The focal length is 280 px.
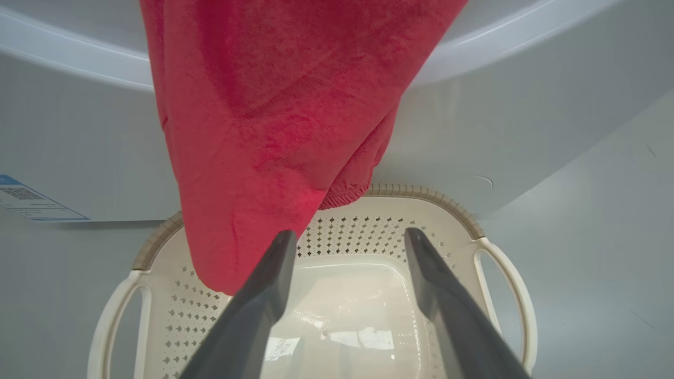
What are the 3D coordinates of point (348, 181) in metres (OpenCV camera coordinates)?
(0.007, -0.004, 0.177)

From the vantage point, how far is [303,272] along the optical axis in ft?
1.106

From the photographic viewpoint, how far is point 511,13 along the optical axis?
146 millimetres

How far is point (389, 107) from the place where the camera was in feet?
0.448

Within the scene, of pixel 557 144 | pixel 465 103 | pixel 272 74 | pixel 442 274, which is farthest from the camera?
pixel 557 144

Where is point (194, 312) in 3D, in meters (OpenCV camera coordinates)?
(-0.132, 0.114, 0.249)

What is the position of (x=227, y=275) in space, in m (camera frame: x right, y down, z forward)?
(-0.071, 0.057, 0.179)

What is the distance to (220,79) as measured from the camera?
0.118 m

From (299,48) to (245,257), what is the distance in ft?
0.414

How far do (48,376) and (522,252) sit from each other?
598 millimetres

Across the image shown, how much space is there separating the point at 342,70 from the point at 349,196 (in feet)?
0.287

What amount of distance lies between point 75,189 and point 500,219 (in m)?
0.517

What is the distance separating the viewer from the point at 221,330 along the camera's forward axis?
6.5 cm

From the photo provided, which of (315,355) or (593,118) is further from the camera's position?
(315,355)

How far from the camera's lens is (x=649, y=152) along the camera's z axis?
541 millimetres

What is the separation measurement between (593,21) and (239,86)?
0.592 feet

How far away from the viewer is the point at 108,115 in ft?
0.570

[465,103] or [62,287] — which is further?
[62,287]

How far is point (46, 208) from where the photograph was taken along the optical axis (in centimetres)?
27.6

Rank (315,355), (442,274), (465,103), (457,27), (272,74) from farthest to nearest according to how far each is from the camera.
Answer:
(315,355) > (465,103) > (457,27) > (272,74) > (442,274)

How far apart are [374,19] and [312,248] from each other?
0.263 metres

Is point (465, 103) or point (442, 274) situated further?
point (465, 103)

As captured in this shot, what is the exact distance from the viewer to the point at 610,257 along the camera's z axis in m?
0.407
